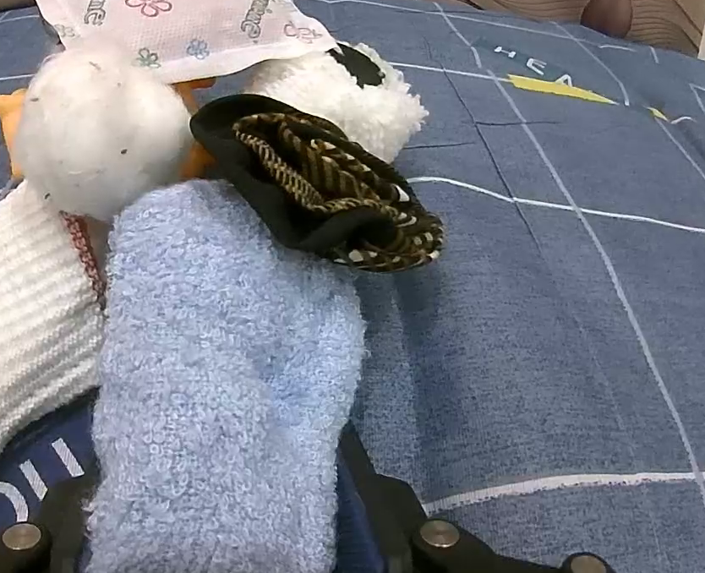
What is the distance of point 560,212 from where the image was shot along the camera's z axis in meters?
0.21

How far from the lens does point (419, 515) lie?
85 mm

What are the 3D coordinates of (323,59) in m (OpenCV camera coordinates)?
(-0.007, -0.079, 0.169)

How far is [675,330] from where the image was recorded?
175 millimetres

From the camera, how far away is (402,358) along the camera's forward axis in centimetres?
14.7

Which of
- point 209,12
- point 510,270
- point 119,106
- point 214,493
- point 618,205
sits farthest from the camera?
point 618,205

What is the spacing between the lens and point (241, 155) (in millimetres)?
107

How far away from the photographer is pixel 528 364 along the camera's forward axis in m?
0.15

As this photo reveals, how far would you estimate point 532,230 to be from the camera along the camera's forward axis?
200 mm

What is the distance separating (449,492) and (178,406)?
0.237ft

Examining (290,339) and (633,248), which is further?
(633,248)

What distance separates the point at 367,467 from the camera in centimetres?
9.7

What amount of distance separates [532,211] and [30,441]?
200 mm

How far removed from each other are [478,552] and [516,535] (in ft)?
0.14

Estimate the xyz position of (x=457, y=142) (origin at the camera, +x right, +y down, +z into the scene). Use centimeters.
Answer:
(5.2, -6.7, 23.8)

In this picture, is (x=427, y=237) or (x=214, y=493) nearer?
(x=214, y=493)

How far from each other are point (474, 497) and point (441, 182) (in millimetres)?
133

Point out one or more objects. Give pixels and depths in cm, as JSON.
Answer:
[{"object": "blue sock", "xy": [221, 407], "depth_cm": 8.5}]
